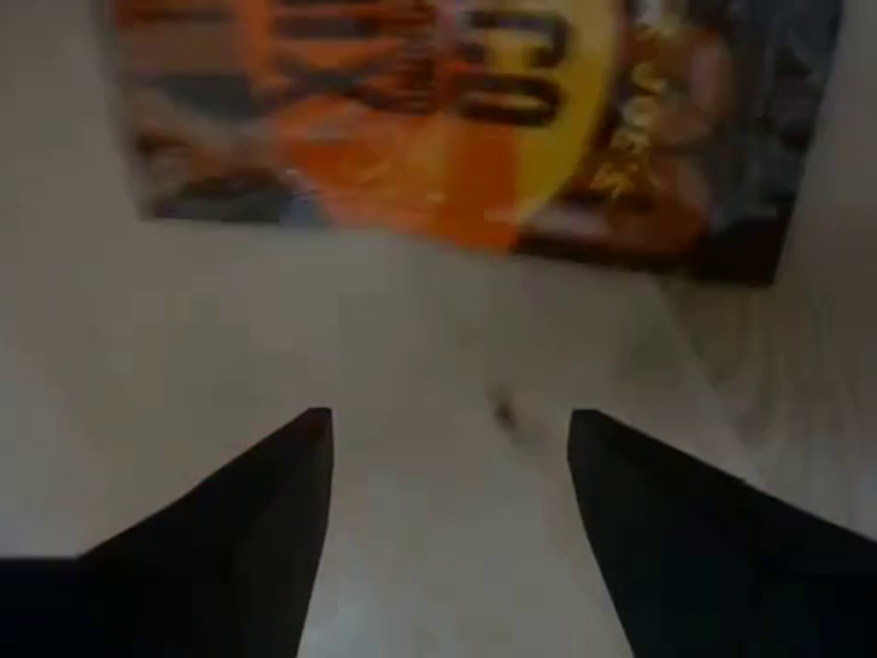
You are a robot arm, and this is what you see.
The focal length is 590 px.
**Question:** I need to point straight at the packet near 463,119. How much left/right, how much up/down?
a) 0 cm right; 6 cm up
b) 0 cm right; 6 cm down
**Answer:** a

